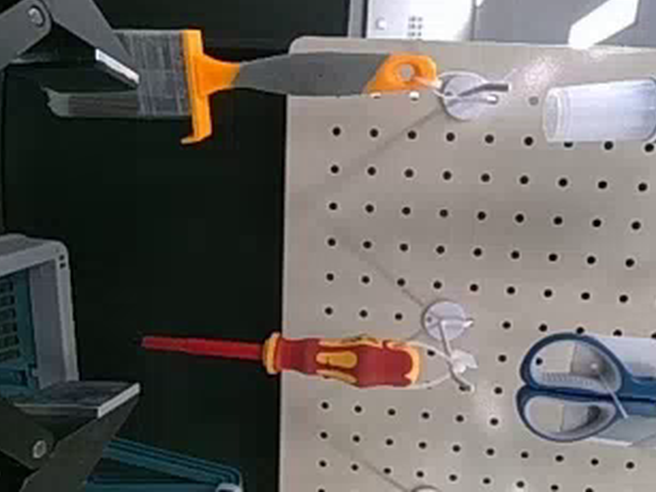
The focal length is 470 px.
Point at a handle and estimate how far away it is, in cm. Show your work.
Location: (364, 360)
Edges: (263, 359), (419, 362)
Apparent span = √((419 - 263)² + (362 - 359)²) = 156 px
Physical span ≈ 10.2 cm
Depth = focal length × physical span / apparent span = 470 × 10.2 / 156 = 30.7 cm
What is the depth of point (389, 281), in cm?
38.7
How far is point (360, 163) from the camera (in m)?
0.37
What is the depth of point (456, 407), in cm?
40.4
